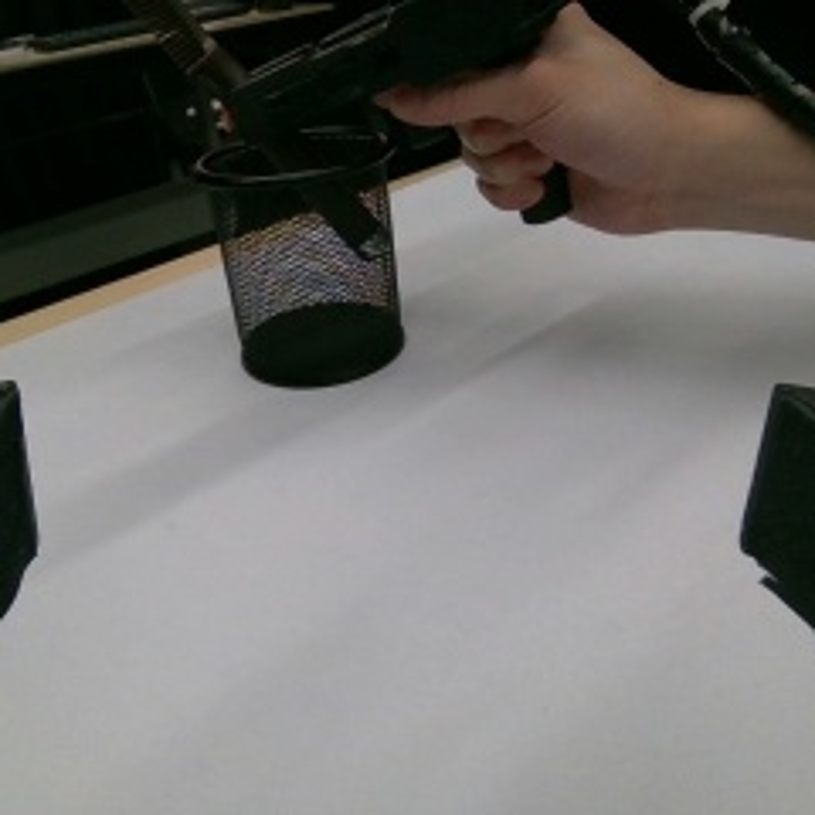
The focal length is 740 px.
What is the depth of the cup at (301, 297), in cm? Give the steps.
Actual span ≈ 9.9 cm
Edges: (292, 169), (308, 386)
Span in the image = sqrt((308 - 292)^2 + (386 - 169)^2) = 218 px
Depth = focal length * actual span / span in the image = 740 * 9.9 / 218 = 33.6 cm
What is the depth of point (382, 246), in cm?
33.3
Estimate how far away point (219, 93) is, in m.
0.317
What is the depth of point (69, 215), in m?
1.704
